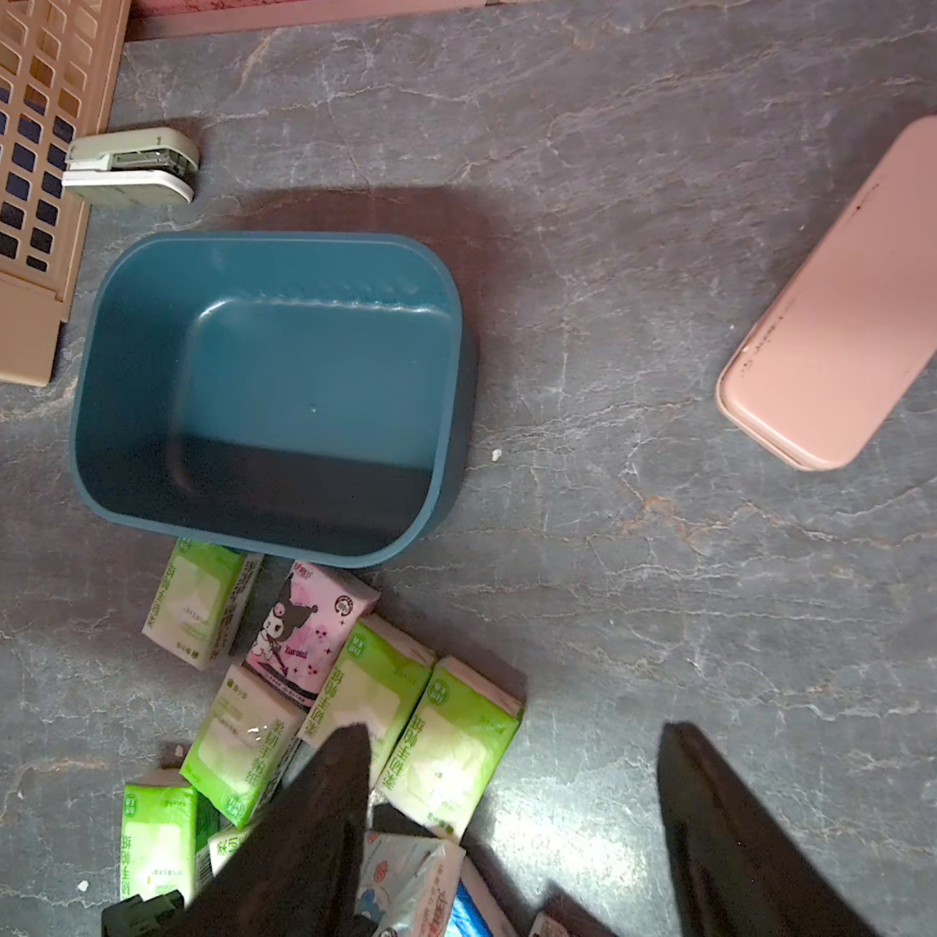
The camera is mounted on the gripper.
TCP to the plain pink rounded case at pixel 887,291 along tool axis - 0.194 m
the plain pink rounded case at pixel 887,291 vertical alignment error from the tool axis, hand camera - up 0.043 m
the plain pink rounded case at pixel 887,291 horizontal side vs hand - right
